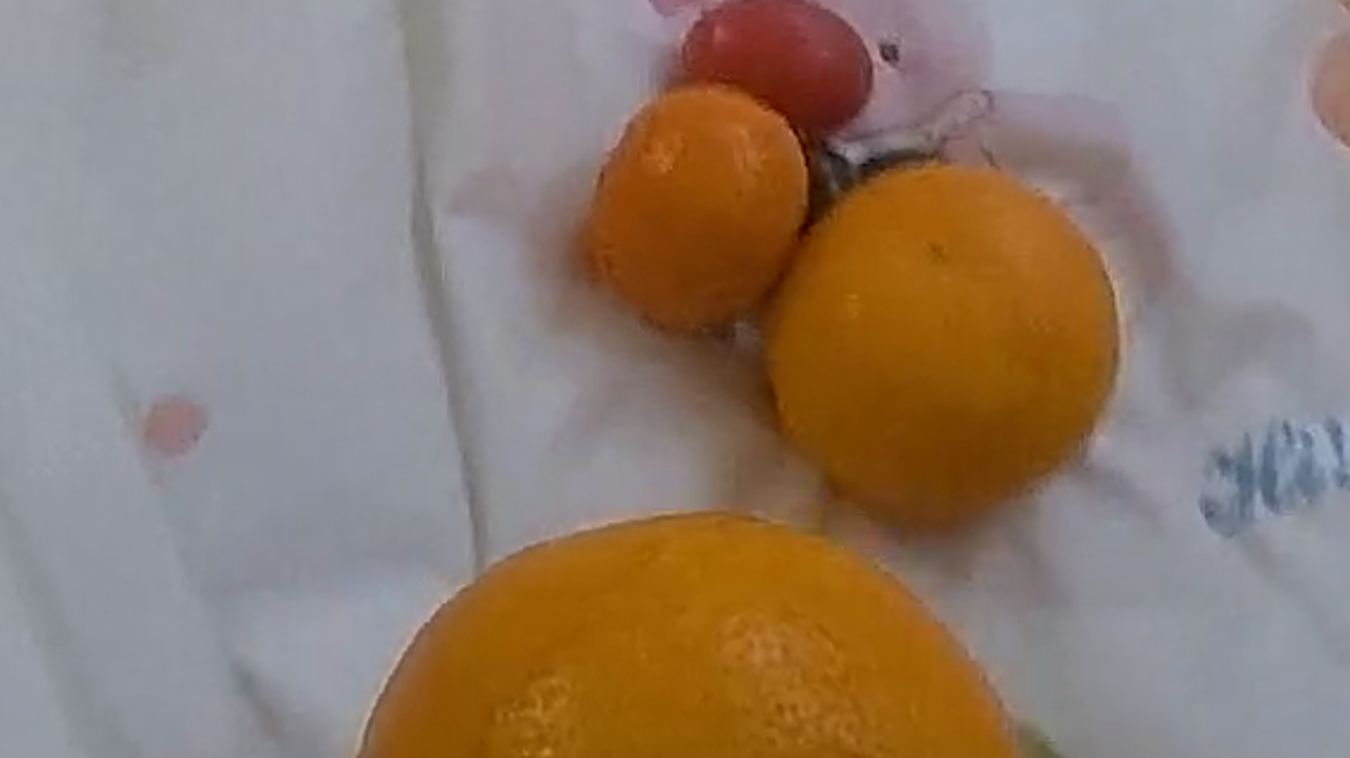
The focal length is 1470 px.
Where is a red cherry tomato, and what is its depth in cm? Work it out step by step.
Position in the image: (773, 48)
Edge pixels: (700, 19), (869, 94)
Apparent size = sqrt((869 - 700)^2 + (94 - 19)^2) = 185 px
Actual size ≈ 3.7 cm
Distance from the camera = focal length * actual size / apparent size = 1470 * 3.7 / 185 = 29.4 cm
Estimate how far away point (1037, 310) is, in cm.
24.3
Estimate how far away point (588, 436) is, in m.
0.254
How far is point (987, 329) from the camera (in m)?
0.240
